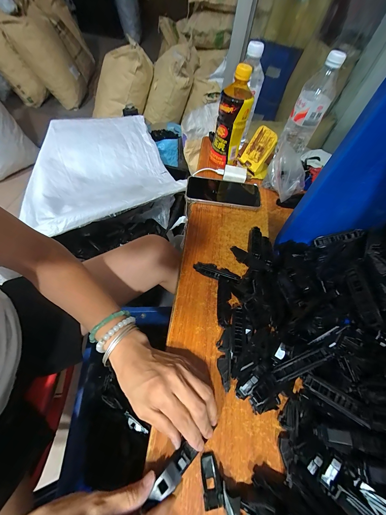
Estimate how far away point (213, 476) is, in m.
0.222
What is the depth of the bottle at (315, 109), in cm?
48.3
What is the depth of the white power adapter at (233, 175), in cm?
50.3
